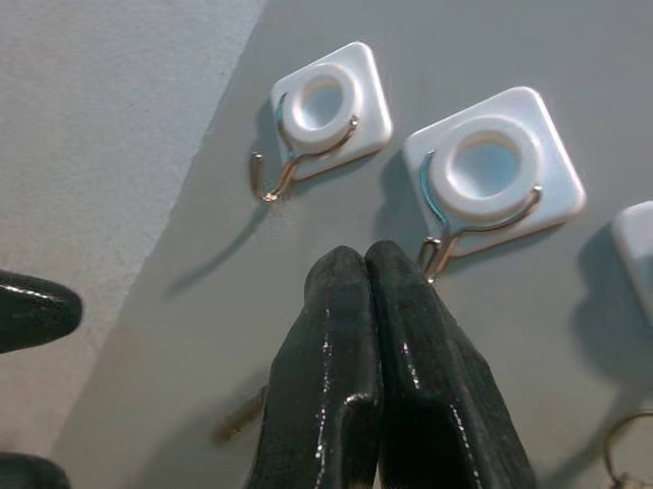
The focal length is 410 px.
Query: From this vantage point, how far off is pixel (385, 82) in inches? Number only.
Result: 5.8
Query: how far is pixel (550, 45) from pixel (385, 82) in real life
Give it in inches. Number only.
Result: 2.0
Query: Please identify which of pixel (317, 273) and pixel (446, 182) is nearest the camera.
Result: pixel (317, 273)
